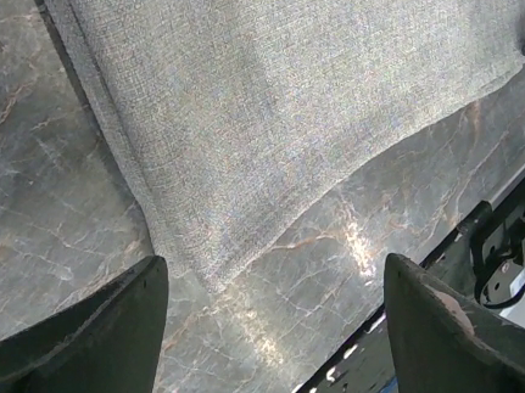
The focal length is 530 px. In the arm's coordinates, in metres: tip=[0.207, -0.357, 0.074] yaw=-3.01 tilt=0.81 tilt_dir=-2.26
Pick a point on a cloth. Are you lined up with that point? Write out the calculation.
Cloth: at (284, 33)
Where the gripper would land if it went straight down: (169, 201)
Offset right in the image ≈ 0.050 m
Offset up in the image ≈ 0.058 m
Image right, in the arm's axes = (cos(yaw), sin(yaw)) = (cos(-3.01), sin(-3.01)) = (-0.991, -0.131)
Image up, in the arm's axes = (-sin(yaw), cos(yaw)) = (0.131, -0.991)
Move = offset right × image right + offset up × image up = 0.050 × (-0.991, -0.131) + 0.058 × (0.131, -0.991) = (-0.042, -0.064) m
New position = tip + move = (0.207, -0.357) + (-0.042, -0.064) = (0.165, -0.421) m
Length of the move = √((-0.042)² + (-0.064)²) = 0.077 m
Lined up (within 0.02 m)? 0.077 ≥ 0.02, so no
